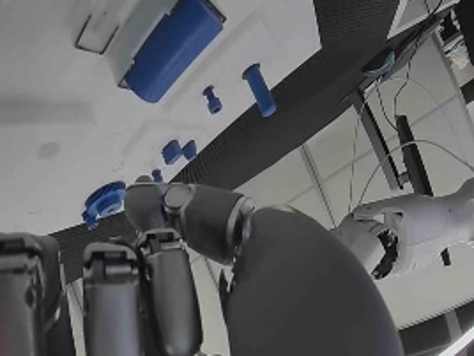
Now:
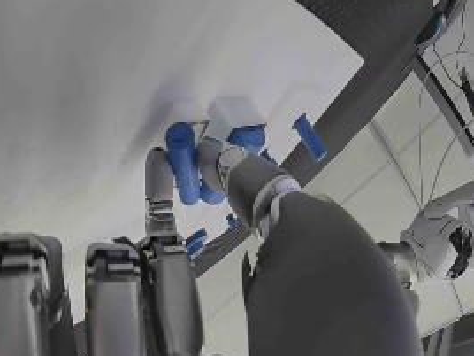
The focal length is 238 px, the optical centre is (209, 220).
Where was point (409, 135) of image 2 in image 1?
[337, 165]
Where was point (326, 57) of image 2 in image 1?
[293, 7]
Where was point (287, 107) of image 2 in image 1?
[244, 42]
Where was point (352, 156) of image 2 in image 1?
[280, 174]
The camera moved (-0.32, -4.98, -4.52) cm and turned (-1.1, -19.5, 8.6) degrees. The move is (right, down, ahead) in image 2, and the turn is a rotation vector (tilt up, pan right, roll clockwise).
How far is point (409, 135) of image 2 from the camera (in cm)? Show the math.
Same point in image 1: (337, 165)
Lens distortion: too large to triangulate
Depth by eye ~ 96.5 cm
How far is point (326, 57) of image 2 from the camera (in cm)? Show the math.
Same point in image 1: (293, 7)
Lens distortion: too large to triangulate
Depth by eye ~ 18.4 cm
